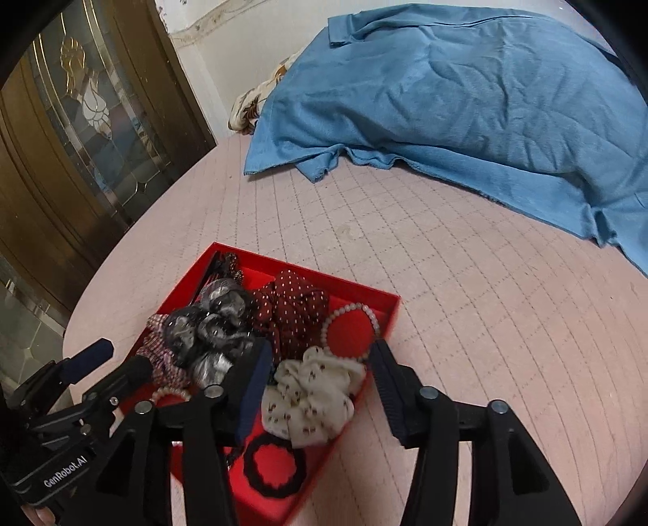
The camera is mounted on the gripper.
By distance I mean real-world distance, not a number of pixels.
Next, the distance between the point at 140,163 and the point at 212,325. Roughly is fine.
My estimate is 97 cm.
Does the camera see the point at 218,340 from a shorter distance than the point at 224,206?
yes
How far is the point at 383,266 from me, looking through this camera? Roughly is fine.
27 cm from the camera.
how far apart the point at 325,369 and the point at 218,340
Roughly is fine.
I get 8 cm.
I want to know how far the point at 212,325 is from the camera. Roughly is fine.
Roughly 18 cm from the viewpoint.
